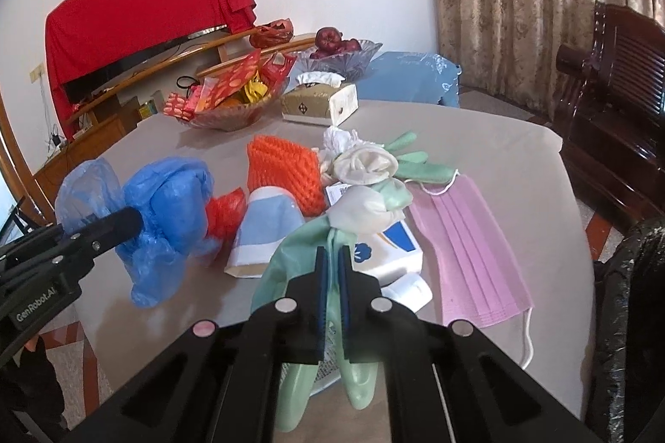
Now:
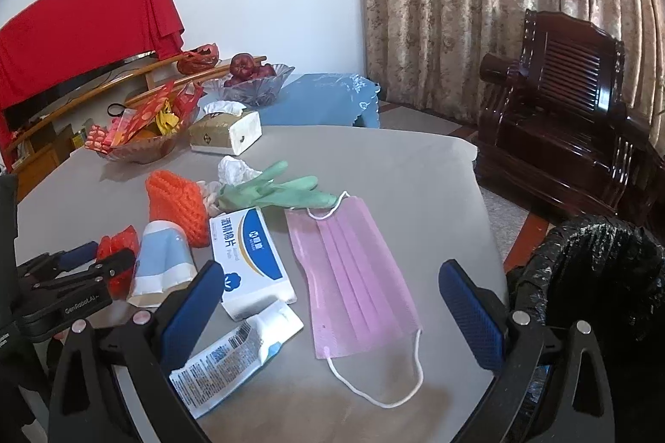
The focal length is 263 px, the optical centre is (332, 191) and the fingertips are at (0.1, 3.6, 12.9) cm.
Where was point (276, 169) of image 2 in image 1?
[404, 141]
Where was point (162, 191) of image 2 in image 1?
[271, 156]
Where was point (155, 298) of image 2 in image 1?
[261, 268]
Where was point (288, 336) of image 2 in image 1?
[419, 307]
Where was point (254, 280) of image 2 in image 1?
[386, 251]
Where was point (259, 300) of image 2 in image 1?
[391, 272]
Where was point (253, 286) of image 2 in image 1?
[385, 257]
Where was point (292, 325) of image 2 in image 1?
[424, 297]
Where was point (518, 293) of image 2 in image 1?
[607, 281]
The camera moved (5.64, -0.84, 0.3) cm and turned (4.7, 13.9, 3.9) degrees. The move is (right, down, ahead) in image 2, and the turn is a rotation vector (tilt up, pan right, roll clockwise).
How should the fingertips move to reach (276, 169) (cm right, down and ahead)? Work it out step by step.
In image 1: (404, 141)
Lens distortion: too large to triangulate
Depth ≈ 23.5 cm
Right of the camera ≈ -5.2 cm
Down from the camera ≈ -2.0 cm
From the fingertips = (right, down, depth) - fingertips = (-5.2, -2.0, 23.5) - (0.1, 3.6, 12.9) = (-5.3, -5.6, 10.6) cm
Between the fingers? no
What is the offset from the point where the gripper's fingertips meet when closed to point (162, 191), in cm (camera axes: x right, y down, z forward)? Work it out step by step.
In image 1: (271, 156)
Lens distortion: too large to triangulate
Depth ≈ 23.4 cm
Right of the camera ≈ -18.0 cm
Down from the camera ≈ 0.0 cm
From the fingertips = (right, down, depth) - fingertips = (-18.0, 0.0, 23.4) - (0.1, 3.6, 12.9) = (-18.1, -3.6, 10.5) cm
Between the fingers? no
